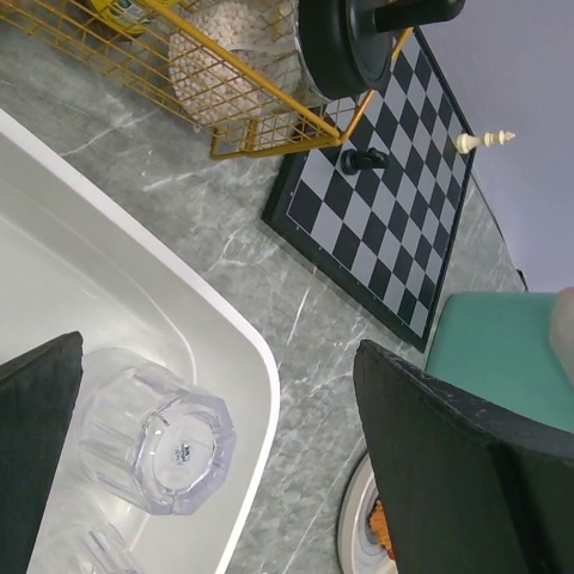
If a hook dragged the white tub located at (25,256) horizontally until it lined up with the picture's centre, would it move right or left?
right
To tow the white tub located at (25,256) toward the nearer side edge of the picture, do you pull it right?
no
